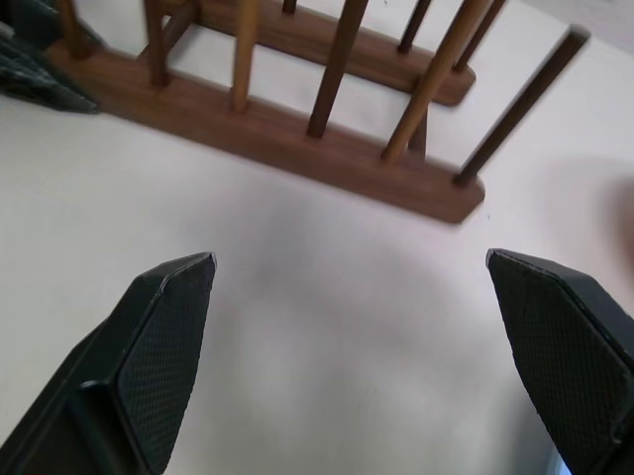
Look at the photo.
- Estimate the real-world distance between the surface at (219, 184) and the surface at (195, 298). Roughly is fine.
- 11 cm
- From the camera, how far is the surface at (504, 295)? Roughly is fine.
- 9 cm
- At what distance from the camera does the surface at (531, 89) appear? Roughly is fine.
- 15 cm
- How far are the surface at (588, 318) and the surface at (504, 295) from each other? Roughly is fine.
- 3 cm
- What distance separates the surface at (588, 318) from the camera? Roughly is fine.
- 7 cm
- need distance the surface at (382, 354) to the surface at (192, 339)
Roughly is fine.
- 9 cm
